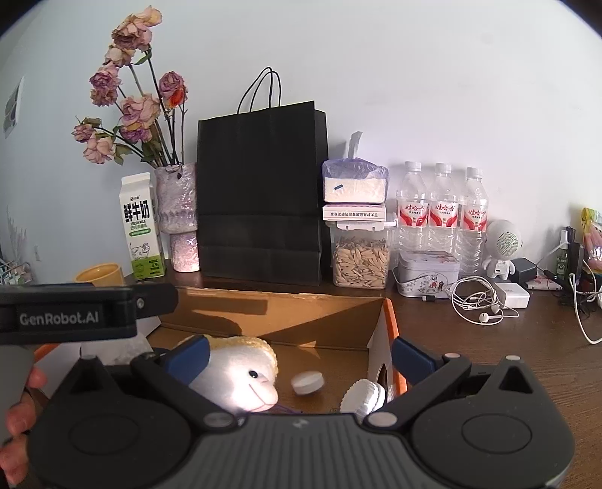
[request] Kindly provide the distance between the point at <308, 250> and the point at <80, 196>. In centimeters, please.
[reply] 92cm.
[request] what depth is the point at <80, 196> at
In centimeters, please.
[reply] 78cm.
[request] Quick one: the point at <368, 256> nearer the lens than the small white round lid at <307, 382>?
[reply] Nope.
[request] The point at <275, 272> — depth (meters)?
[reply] 0.52m.
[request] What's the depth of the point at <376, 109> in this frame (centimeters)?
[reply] 47cm.
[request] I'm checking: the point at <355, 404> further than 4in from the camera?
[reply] Yep.
